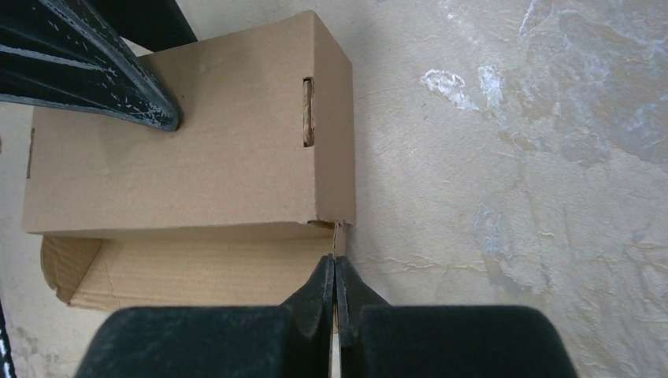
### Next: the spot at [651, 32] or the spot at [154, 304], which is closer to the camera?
the spot at [651, 32]

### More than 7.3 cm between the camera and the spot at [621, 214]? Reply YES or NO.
YES

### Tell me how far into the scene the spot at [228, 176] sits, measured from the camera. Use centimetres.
14.8 cm

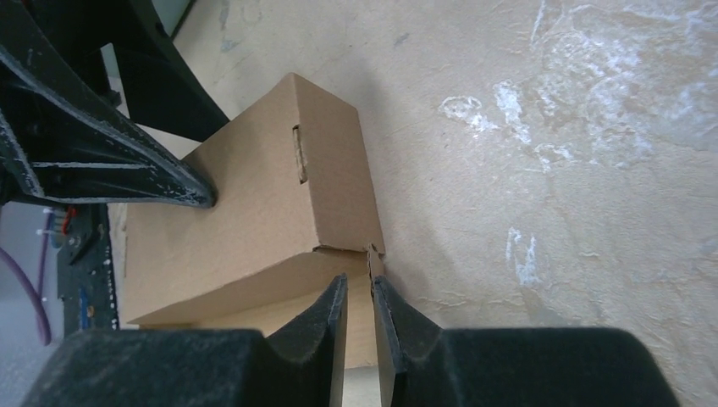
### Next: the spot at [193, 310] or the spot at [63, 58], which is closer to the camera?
the spot at [63, 58]

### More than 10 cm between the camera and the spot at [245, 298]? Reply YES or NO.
YES

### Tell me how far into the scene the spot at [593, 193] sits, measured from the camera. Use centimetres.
14.2 cm

